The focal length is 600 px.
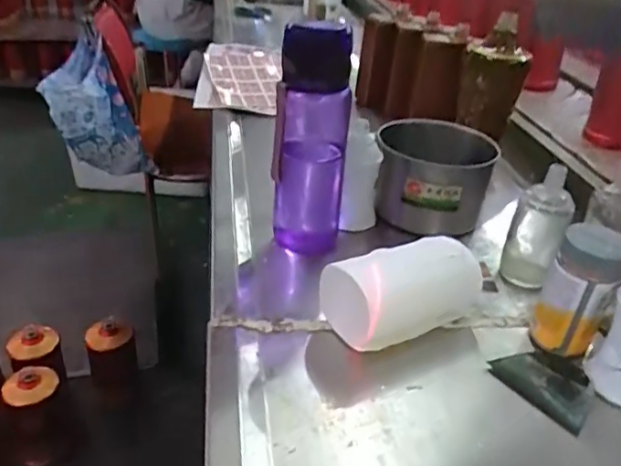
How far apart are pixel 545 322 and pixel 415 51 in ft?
1.991

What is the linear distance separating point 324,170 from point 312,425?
0.275m

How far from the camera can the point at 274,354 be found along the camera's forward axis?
503 mm

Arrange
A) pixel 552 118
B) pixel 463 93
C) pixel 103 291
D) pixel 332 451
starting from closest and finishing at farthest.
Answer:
pixel 332 451 → pixel 463 93 → pixel 552 118 → pixel 103 291

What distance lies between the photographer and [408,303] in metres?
0.521

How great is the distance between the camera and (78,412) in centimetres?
118.1

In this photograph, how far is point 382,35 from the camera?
0.999 m

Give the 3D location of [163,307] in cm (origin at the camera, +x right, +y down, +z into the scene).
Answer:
(-35.9, 18.2, 146.5)

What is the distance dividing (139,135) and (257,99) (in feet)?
1.794

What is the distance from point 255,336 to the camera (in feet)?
1.676

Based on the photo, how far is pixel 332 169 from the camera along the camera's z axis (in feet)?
2.039

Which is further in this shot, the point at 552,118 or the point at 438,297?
the point at 552,118

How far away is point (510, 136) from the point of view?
895mm

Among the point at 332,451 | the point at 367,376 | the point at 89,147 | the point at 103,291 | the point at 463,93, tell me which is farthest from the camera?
the point at 103,291

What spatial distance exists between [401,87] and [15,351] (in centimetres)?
83.2

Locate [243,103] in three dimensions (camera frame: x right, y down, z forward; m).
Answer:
(-0.116, -0.224, 1.037)

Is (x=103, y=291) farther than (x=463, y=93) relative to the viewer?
Yes

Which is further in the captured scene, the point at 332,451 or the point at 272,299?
the point at 272,299

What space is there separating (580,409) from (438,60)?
0.629 meters

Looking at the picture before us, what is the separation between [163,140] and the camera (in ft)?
4.754

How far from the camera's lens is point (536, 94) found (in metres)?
1.110

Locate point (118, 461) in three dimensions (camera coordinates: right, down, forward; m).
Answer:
(-0.344, 0.409, 1.071)

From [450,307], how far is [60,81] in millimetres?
882
